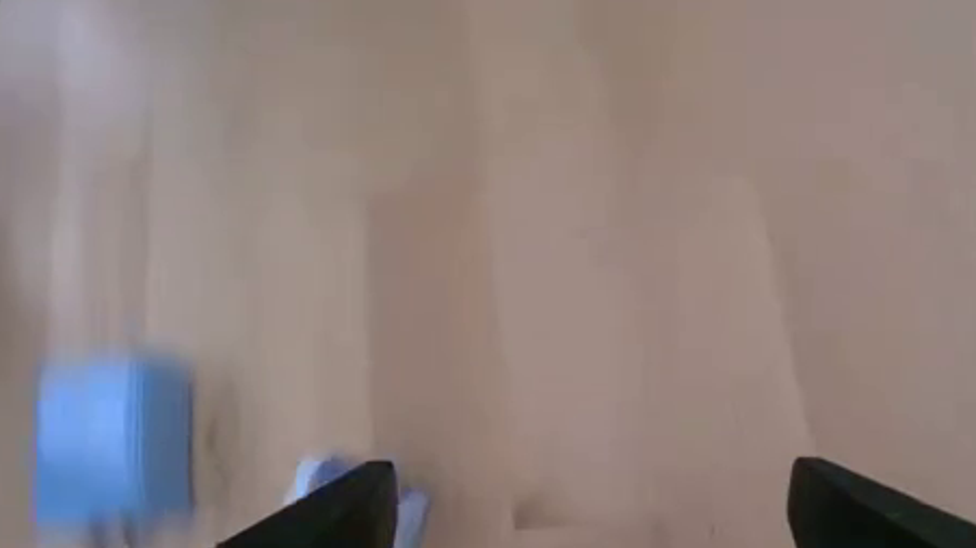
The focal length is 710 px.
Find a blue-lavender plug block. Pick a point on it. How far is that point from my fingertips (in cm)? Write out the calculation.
Where the fingertips would meet: at (606, 492), depth: about 10.9 cm
Blue-lavender plug block: at (113, 432), depth: about 23.4 cm
Forward = object depth - fingertip depth = 23.4 - 10.9 = 12.5 cm
Right of the fingertips: about -15.3 cm
Down from the fingertips: about 0.2 cm
Total distance = sqrt(forward^2 + right^2 + down^2) = sqrt(12.5^2 + (-15.3)^2 + 0.2^2) = 19.8 cm
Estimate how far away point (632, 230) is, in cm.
23.7
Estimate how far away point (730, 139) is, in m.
0.235
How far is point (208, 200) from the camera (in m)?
0.282
